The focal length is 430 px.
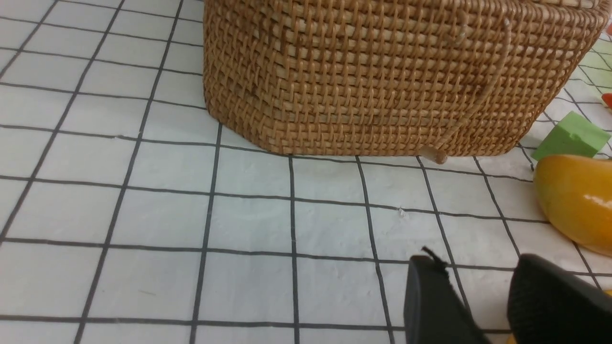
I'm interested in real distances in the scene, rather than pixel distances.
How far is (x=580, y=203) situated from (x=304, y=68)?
0.616 ft

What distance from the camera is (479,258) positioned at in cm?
26.1

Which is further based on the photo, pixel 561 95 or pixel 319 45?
pixel 561 95

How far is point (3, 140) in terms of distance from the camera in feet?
0.810

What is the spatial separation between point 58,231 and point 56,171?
42 mm

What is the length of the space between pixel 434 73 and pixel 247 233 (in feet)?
0.479

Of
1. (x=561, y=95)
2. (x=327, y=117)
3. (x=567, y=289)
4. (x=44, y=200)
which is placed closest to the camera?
(x=567, y=289)

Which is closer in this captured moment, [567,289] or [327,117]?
[567,289]

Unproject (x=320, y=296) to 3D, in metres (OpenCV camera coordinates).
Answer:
(0.006, 0.061, 0.221)

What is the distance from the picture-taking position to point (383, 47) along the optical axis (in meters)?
0.241

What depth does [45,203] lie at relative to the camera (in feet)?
0.737

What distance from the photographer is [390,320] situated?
22.0cm

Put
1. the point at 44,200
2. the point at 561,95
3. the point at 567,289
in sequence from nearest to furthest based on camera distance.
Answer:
the point at 567,289, the point at 44,200, the point at 561,95

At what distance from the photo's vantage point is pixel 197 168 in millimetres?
262

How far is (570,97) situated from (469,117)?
0.707 feet

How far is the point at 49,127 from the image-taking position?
26.1cm

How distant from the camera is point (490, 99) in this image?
0.285 meters

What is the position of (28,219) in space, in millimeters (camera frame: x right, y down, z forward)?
(-140, 21, 216)

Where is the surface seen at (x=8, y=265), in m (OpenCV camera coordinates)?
(-0.137, 0.040, 0.198)

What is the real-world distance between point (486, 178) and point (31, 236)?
28.5 cm

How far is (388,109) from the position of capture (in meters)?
0.273

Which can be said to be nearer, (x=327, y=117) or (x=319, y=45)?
(x=319, y=45)

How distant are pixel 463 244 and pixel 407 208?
4.0cm
